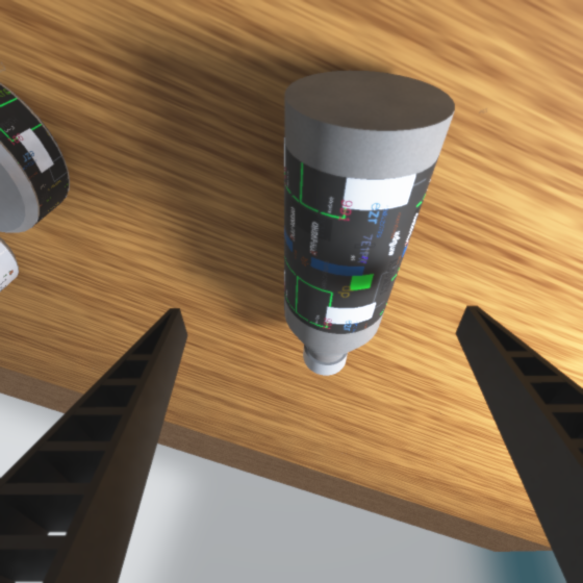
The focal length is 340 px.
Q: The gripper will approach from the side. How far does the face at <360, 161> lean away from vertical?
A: 87°
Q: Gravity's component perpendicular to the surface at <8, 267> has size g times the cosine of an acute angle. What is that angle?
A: 90°
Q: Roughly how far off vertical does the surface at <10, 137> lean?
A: 0°
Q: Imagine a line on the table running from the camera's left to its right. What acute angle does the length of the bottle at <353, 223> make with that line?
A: 89°
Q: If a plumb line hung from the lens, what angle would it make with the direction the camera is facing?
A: 49°
